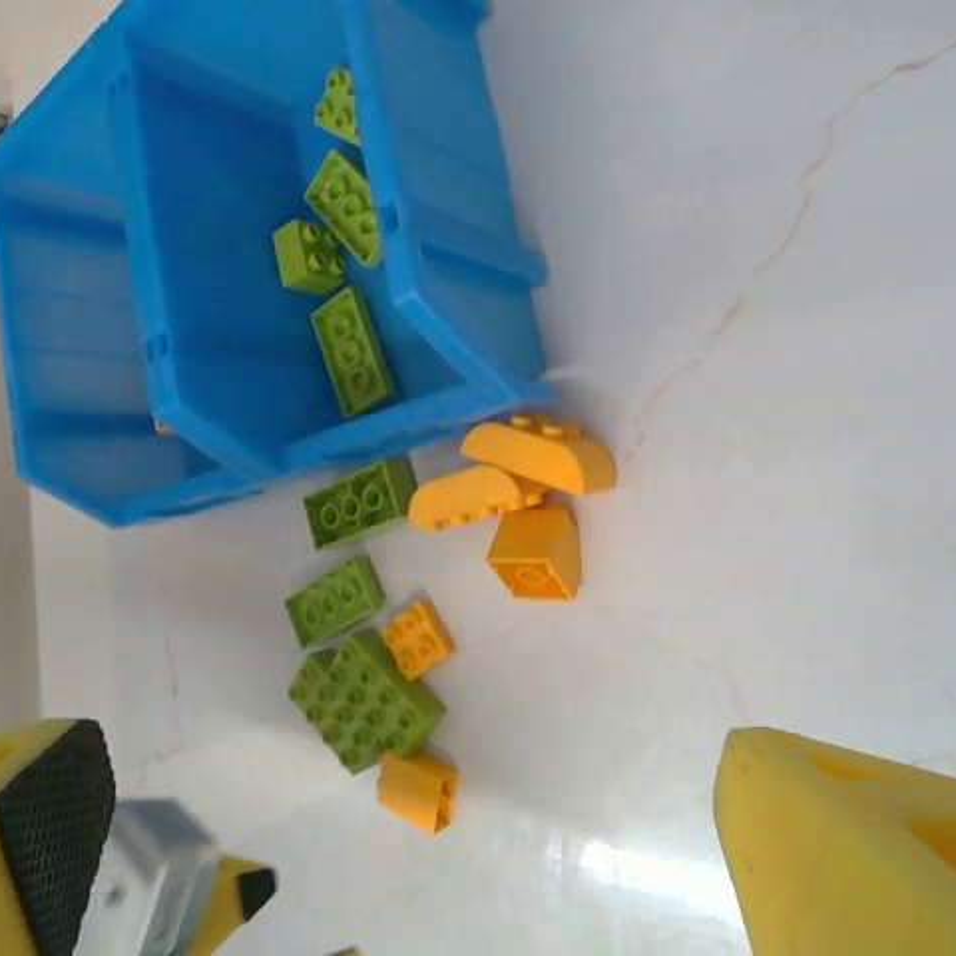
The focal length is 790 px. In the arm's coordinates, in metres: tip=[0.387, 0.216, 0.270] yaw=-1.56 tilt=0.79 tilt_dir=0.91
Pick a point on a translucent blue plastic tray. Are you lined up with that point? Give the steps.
Translucent blue plastic tray: at (144, 184)
Where the gripper would land if lowered vertically: (826, 562)
Error right in the picture ≈ -0.272 m
Error up in the picture ≈ 0.171 m
Picture right, in the arm's axes = (cos(yaw), sin(yaw)) = (cos(-1.56), sin(-1.56)) = (0.011, -1.000)
Picture up, in the arm's axes = (-sin(yaw), cos(yaw)) = (1.000, 0.011)
Move = error right * picture right + error up * picture up = -0.272 * (0.011, -1.000) + 0.171 * (1.000, 0.011) = (0.168, 0.274) m
New position = tip + move = (0.387, 0.216) + (0.168, 0.274) = (0.555, 0.490) m
Length of the move = sqrt(0.168^2 + 0.274^2) = 0.321 m
Lined up (within 0.02 m)? 0.321 >= 0.02, so no
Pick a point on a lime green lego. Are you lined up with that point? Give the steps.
Lime green lego: at (365, 502)
Where the gripper would land if lowered vertically: (826, 562)
Error right in the picture ≈ -0.213 m
Error up in the picture ≈ 0.017 m
Picture right, in the arm's axes = (cos(yaw), sin(yaw)) = (cos(-1.56), sin(-1.56)) = (0.011, -1.000)
Picture up, in the arm's axes = (-sin(yaw), cos(yaw)) = (1.000, 0.011)
Move = error right * picture right + error up * picture up = -0.213 * (0.011, -1.000) + 0.017 * (1.000, 0.011) = (0.015, 0.213) m
New position = tip + move = (0.387, 0.216) + (0.015, 0.213) = (0.402, 0.429) m
Length of the move = sqrt(0.015^2 + 0.213^2) = 0.214 m
Lined up (within 0.02 m)? 0.214 >= 0.02, so no
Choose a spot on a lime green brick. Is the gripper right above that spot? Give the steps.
Lime green brick: at (343, 323)
Where the gripper would land if lowered vertically: (826, 562)
Error right in the picture ≈ -0.233 m
Error up in the picture ≈ 0.114 m
Picture right, in the arm's axes = (cos(yaw), sin(yaw)) = (cos(-1.56), sin(-1.56)) = (0.011, -1.000)
Picture up, in the arm's axes = (-sin(yaw), cos(yaw)) = (1.000, 0.011)
Move = error right * picture right + error up * picture up = -0.233 * (0.011, -1.000) + 0.114 * (1.000, 0.011) = (0.111, 0.234) m
New position = tip + move = (0.387, 0.216) + (0.111, 0.234) = (0.498, 0.450) m
Length of the move = sqrt(0.111^2 + 0.234^2) = 0.259 m
Lined up (within 0.02 m)? 0.259 >= 0.02, so no
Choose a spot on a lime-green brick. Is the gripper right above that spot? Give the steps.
Lime-green brick: at (337, 108)
Where the gripper would land if lowered vertically: (826, 562)
Error right in the picture ≈ -0.228 m
Error up in the picture ≈ 0.224 m
Picture right, in the arm's axes = (cos(yaw), sin(yaw)) = (cos(-1.56), sin(-1.56)) = (0.011, -1.000)
Picture up, in the arm's axes = (-sin(yaw), cos(yaw)) = (1.000, 0.011)
Move = error right * picture right + error up * picture up = -0.228 * (0.011, -1.000) + 0.224 * (1.000, 0.011) = (0.221, 0.230) m
New position = tip + move = (0.387, 0.216) + (0.221, 0.230) = (0.608, 0.446) m
Length of the move = sqrt(0.221^2 + 0.230^2) = 0.319 m
Lined up (within 0.02 m)? 0.319 >= 0.02, so no
